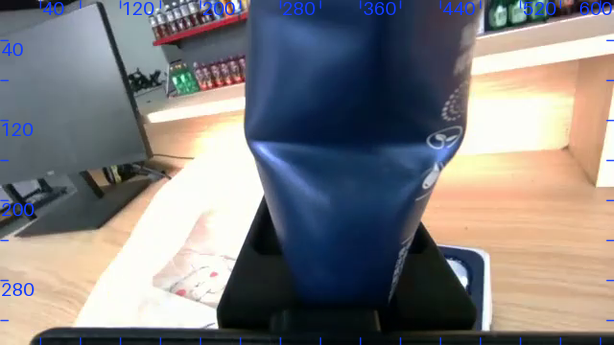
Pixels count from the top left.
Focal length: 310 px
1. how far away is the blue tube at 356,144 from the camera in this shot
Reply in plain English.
From the viewpoint of this photo, the blue tube at 356,144 is 5.0 cm away.
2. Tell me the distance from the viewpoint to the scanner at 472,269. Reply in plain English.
In this image, the depth of the scanner at 472,269 is roughly 23.9 cm.
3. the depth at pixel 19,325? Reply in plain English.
In camera coordinates, pixel 19,325 has a depth of 42.0 cm.
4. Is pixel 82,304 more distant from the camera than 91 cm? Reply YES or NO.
NO
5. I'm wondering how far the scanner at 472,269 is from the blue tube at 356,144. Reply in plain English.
The estimated distance from the scanner at 472,269 to the blue tube at 356,144 is 23.7 cm.
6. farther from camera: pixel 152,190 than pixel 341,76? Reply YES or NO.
YES
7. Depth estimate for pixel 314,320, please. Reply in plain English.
In camera coordinates, pixel 314,320 has a depth of 6.3 cm.
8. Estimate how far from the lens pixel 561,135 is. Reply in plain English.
Looking through the camera, pixel 561,135 is about 45.3 cm away.
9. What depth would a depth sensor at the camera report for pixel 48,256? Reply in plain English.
The camera is separated from pixel 48,256 by 57.2 cm.
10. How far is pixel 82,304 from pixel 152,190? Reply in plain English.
In the real scene, pixel 82,304 and pixel 152,190 are separated by 33.2 cm, point to point.
